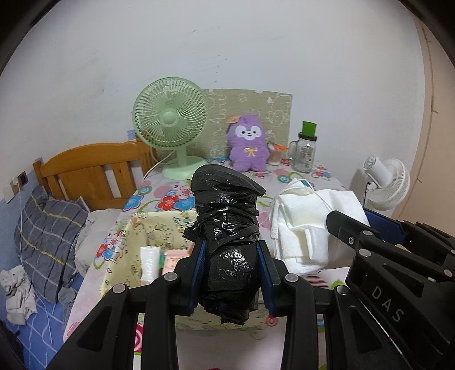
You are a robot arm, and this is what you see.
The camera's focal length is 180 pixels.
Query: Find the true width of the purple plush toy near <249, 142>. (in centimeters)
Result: That'd be about 12.8 cm.
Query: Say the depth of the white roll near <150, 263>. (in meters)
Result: About 0.244 m.
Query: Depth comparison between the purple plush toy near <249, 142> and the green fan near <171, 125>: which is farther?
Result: the purple plush toy
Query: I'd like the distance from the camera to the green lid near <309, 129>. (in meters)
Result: Depth: 0.528 m.
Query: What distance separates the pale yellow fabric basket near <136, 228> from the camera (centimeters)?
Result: It's about 25.0 cm away.
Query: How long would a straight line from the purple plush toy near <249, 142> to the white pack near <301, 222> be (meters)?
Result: ~0.485 m
